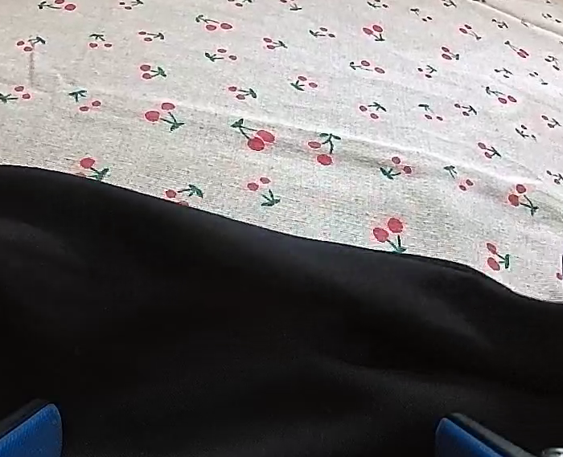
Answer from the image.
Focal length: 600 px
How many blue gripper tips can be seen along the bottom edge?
There are two blue gripper tips.

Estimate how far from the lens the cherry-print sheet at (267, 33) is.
around 29.4 centimetres

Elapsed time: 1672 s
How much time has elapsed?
1672 s

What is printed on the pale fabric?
Red cherries with green leaves

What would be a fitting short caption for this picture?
Black fabric on a printed cloth

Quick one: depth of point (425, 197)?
around 23.8 centimetres

